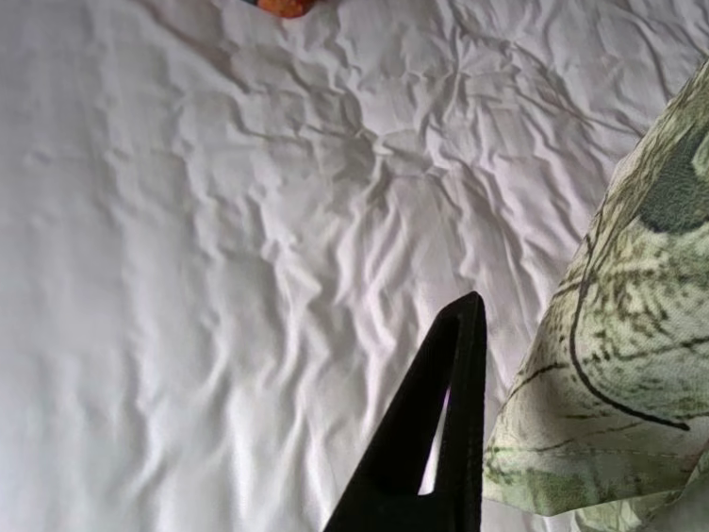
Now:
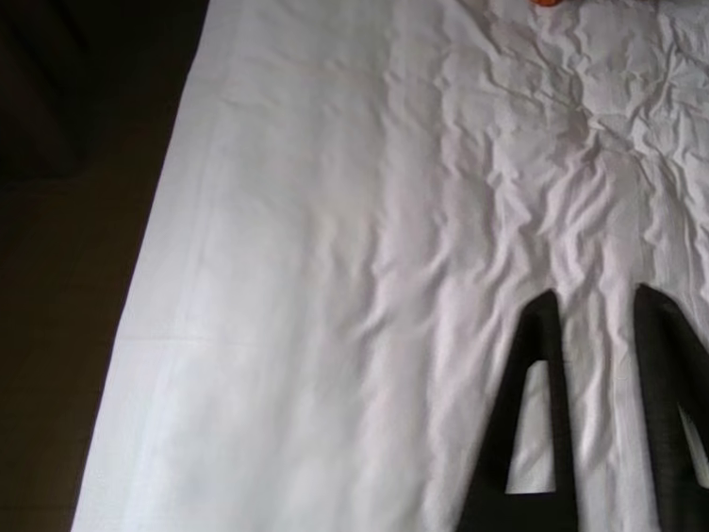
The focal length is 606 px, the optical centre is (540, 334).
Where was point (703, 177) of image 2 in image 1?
[517, 181]
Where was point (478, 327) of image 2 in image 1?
[281, 439]
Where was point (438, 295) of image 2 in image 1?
[226, 414]
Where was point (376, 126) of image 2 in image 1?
[108, 225]
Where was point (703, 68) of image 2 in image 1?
[497, 46]
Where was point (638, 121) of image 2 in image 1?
[431, 131]
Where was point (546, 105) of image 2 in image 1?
[315, 142]
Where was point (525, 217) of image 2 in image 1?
[314, 288]
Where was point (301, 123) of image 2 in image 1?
[7, 246]
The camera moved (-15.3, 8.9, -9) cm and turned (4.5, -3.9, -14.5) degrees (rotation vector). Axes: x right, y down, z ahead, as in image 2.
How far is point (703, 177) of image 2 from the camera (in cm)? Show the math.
Match in image 1: (517, 181)
Lens distortion: small
Without the rotation = (517, 181) rotated by (-4.5, 3.9, 14.5) degrees = (590, 234)
Disparity in x = 590 − 703 = -113 px
Pixels from centre = 590 − 540 = 50 px
Depth = (focal length × move right − pixels from centre × move ahead) / disparity = (606 × (-15.3) − 50 × (-9)) / (-113) = (-9271.8 − (-450)) / (-113) = -8821.8 / (-113) = 78.1 cm
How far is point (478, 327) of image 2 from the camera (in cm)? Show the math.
Match in image 1: (281, 439)
Lens distortion: small
Without the rotation = (281, 439) rotated by (-4.5, 3.9, 14.5) degrees = (302, 422)
Disparity in x = 302 − 478 = -176 px
Pixels from centre = 302 − 540 = -238 px
Depth = (focal length × move right − pixels from centre × move ahead) / disparity = (606 × (-15.3) − (-238) × (-9)) / (-176) = (-9271.8 − 2142) / (-176) = -11413.8 / (-176) = 64.9 cm
